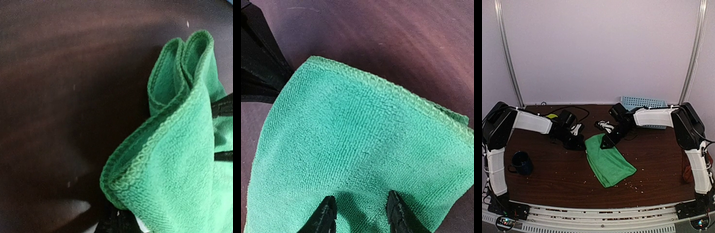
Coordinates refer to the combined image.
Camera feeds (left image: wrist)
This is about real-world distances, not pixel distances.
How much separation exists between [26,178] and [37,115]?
3.3cm

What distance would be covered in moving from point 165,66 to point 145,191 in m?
0.078

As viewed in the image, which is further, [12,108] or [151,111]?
[151,111]

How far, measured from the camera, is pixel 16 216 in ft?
0.213

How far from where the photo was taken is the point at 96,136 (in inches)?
3.45

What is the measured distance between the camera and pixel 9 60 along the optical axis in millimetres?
64

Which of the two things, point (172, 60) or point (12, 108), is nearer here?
point (12, 108)

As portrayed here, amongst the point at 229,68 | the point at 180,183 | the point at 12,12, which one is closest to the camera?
the point at 12,12

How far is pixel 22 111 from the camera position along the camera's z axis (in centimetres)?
6.9

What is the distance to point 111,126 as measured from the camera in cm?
9.2

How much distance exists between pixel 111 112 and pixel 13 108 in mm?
52

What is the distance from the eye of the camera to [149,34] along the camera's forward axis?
0.105 meters

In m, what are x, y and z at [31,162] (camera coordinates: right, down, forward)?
(-0.042, 0.022, 0.071)

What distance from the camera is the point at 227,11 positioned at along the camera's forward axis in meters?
0.191

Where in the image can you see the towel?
(185, 160)

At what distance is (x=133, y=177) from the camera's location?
2.71 inches

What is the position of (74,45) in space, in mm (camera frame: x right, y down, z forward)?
(-22, -38, 80)

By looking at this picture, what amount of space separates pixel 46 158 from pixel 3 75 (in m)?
0.046
